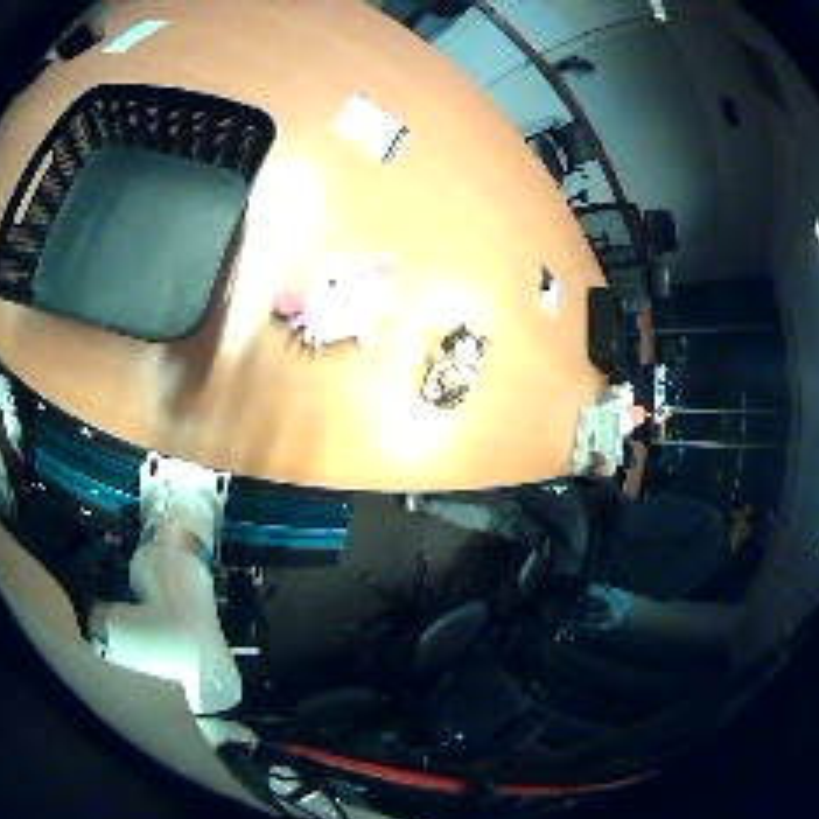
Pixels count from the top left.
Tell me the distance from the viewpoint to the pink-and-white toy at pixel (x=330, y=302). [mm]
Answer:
324 millimeters
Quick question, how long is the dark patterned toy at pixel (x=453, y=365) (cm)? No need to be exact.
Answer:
16 centimeters
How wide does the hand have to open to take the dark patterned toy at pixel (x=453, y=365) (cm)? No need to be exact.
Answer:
8 centimeters
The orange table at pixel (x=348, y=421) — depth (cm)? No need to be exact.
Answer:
42 centimeters
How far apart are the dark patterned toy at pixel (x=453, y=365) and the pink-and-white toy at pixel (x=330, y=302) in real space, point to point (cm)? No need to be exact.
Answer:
27 centimeters
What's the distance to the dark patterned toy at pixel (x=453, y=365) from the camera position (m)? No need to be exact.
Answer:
0.50 meters
